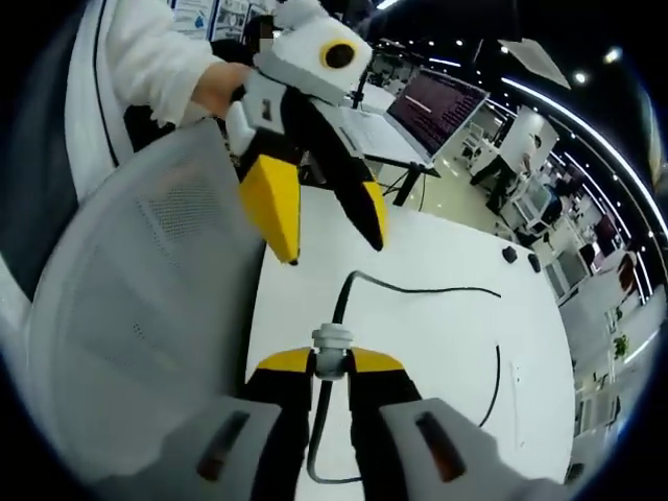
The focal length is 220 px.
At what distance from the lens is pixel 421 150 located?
1.552 feet

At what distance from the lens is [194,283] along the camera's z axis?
22.5cm

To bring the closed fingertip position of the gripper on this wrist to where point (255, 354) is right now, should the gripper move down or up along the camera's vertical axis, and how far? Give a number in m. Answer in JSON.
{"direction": "down", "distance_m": 0.079}

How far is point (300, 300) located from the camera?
0.337 m

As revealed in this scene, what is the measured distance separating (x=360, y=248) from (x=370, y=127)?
34.5 centimetres

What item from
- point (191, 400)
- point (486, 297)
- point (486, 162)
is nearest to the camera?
point (191, 400)

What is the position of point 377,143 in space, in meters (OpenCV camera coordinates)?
(0.100, -0.255, 0.466)

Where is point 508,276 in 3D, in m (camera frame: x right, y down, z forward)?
(0.575, 0.080, 0.556)

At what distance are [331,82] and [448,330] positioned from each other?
0.435 meters

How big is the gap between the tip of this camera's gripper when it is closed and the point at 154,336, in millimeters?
191

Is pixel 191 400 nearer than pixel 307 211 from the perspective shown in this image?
Yes

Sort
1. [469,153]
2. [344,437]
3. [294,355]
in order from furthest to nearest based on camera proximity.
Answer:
[469,153] → [344,437] → [294,355]

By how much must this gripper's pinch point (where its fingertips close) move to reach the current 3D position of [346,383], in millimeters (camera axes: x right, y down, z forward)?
(12, 125, 146)

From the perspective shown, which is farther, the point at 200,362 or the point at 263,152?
the point at 200,362

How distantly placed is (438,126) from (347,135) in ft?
1.387

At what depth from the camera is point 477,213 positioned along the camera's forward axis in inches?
97.20

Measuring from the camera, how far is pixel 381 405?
0.196 feet

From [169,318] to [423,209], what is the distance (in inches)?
87.32

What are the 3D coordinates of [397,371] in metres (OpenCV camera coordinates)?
(0.026, 0.050, 0.080)

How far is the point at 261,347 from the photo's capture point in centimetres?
27.4

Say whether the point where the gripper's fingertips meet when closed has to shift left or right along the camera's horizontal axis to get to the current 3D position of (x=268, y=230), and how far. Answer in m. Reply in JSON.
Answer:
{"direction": "left", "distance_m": 0.037}

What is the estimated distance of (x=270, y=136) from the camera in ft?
0.348

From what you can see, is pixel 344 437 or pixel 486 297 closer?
pixel 344 437

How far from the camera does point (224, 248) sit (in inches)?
11.27

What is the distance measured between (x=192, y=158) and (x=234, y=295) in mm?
204

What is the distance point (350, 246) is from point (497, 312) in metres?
0.424

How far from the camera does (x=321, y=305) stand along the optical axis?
0.342 m
